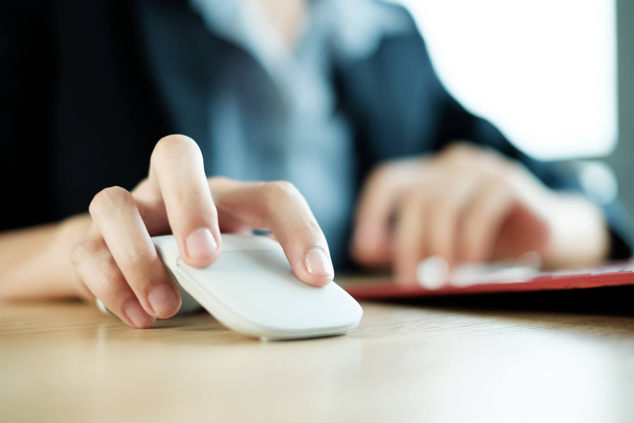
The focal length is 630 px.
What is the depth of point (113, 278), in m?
0.263
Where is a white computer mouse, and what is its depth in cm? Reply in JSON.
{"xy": [260, 291], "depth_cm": 23.0}
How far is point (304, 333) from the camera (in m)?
0.225
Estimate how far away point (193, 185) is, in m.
0.254
